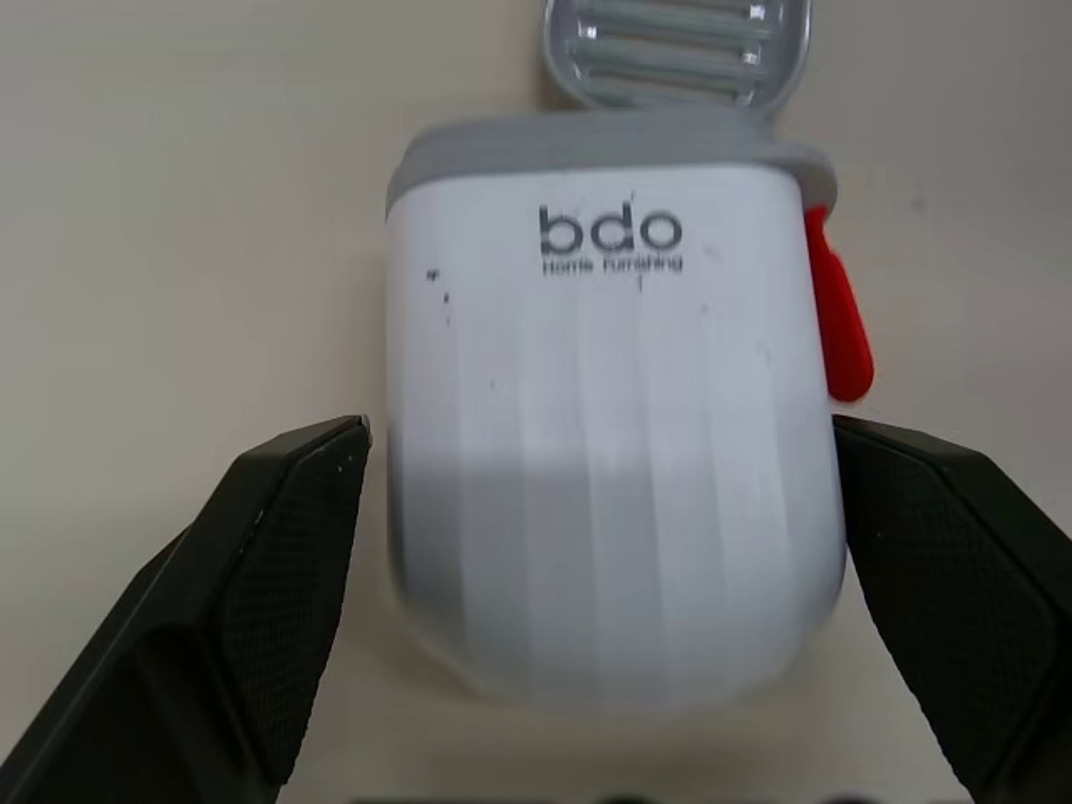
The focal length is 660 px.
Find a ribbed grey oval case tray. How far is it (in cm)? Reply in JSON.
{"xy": [612, 51], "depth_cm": 12.5}
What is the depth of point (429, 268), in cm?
8.9
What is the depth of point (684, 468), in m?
0.08
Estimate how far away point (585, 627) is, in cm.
7.5
